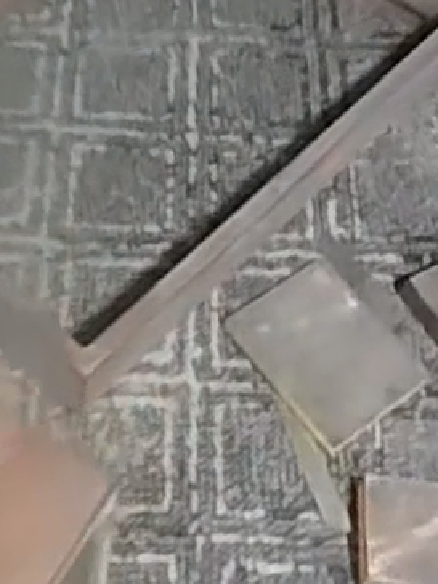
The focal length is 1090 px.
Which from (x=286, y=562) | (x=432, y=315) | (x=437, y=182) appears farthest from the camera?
(x=437, y=182)

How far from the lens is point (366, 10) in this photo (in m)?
1.00

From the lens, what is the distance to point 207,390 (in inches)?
31.46

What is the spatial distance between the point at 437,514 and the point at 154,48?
1.483ft

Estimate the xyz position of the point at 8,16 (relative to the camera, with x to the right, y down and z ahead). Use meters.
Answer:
(-0.187, -0.245, 0.944)

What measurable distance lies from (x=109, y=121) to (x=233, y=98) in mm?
112

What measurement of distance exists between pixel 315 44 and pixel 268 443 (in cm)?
38.3

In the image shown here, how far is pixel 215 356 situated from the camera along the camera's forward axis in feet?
2.67

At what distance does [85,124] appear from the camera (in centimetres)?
89.5

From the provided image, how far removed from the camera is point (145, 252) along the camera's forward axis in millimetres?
847

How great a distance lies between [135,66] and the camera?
0.94 m

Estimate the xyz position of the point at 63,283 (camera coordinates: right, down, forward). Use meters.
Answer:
(-0.117, -0.007, 0.818)

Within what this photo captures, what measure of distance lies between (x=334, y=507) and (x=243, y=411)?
89 mm

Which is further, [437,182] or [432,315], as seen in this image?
[437,182]

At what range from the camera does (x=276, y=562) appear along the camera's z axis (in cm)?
75.2

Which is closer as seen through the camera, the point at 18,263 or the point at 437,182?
the point at 18,263

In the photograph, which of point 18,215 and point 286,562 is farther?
point 18,215

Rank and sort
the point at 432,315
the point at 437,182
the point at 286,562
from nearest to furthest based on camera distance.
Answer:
the point at 286,562 → the point at 432,315 → the point at 437,182

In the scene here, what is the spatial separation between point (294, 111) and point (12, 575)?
636mm

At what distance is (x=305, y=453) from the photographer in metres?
0.79

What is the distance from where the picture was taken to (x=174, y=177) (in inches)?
34.84

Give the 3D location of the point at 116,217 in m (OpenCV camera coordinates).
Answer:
(-0.081, -0.059, 0.858)

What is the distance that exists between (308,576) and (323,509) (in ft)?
0.15
